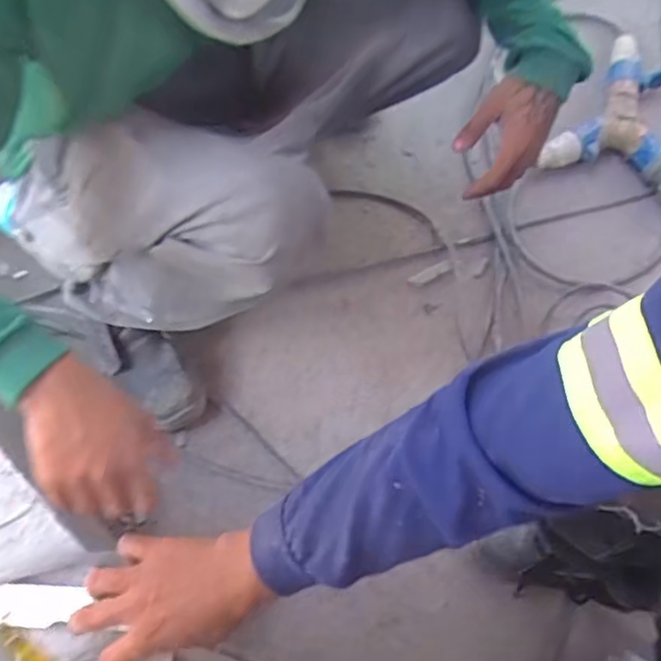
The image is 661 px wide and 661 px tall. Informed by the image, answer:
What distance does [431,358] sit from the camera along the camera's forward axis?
93.7 cm

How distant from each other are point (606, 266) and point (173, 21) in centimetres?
74.4

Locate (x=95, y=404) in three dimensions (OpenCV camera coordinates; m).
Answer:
(-0.185, 0.059, 0.534)

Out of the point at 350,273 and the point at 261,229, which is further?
the point at 350,273

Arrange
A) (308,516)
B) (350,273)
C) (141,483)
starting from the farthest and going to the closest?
(350,273), (141,483), (308,516)

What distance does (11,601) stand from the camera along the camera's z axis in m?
0.612

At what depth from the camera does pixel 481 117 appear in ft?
2.125

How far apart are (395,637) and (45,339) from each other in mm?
547

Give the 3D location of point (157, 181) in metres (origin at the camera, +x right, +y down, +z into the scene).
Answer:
(-0.151, -0.130, 0.594)

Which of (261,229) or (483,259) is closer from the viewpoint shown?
(261,229)

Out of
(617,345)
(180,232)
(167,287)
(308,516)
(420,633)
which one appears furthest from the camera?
(420,633)

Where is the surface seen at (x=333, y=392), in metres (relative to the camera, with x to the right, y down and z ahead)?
(0.006, 0.085, 0.909)

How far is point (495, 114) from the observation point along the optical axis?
653 millimetres

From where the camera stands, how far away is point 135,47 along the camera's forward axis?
22.61 inches

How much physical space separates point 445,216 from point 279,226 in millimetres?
529

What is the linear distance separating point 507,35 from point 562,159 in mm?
462

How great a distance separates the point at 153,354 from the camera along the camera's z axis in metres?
0.850

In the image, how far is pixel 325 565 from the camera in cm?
45.7

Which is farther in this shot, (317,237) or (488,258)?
(488,258)

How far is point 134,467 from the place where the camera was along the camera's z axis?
538 mm

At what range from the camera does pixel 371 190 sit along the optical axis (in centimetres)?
105.4

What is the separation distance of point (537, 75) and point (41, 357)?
0.511 m

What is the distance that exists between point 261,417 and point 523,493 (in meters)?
0.554
